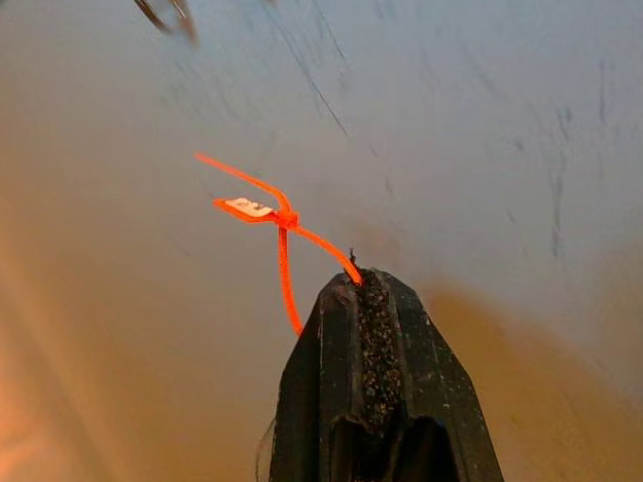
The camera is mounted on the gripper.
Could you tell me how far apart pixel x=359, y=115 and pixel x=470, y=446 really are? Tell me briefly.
Roughly 0.111 meters in a straight line.
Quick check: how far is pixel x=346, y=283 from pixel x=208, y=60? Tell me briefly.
About 0.138 meters apart.
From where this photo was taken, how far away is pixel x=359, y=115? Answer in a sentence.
That's 0.145 meters.
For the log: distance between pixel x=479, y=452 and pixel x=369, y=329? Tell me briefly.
Roughly 0.027 meters in a straight line.
